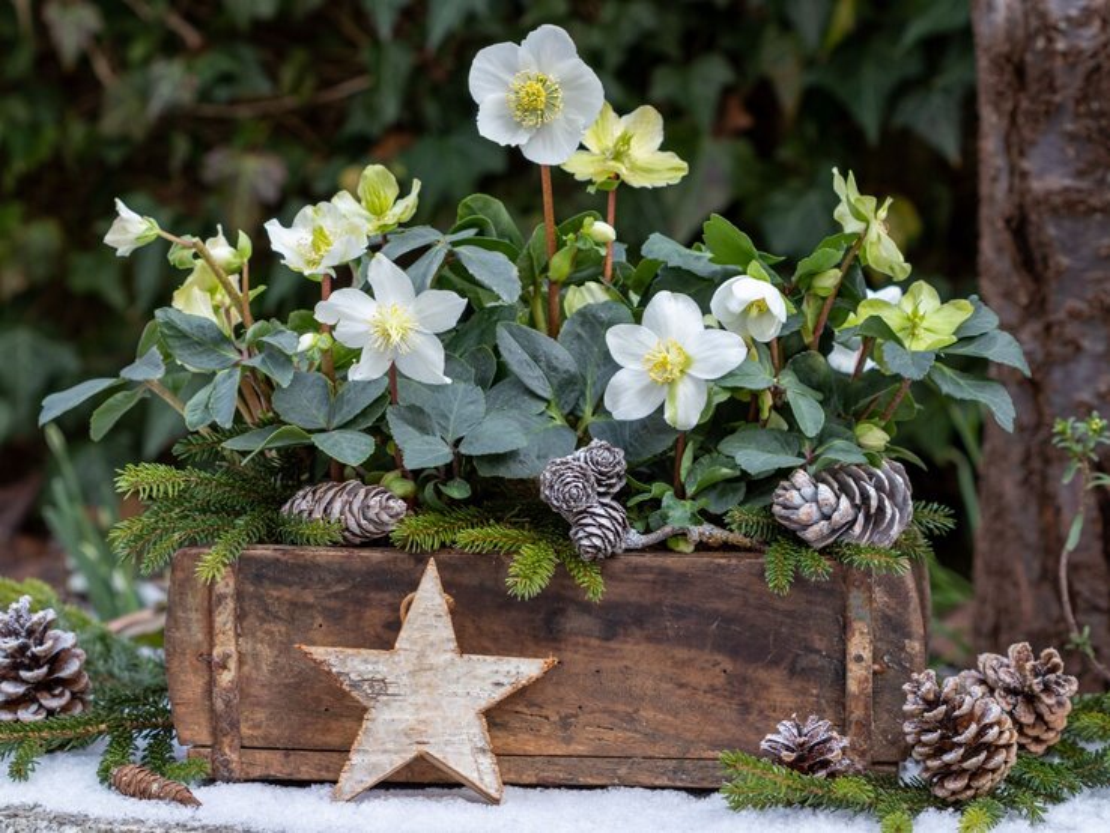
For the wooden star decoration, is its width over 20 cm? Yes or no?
no
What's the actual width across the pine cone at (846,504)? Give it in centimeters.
Close to 3.7 cm.
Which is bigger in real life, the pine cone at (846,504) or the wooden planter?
The wooden planter is physically larger.
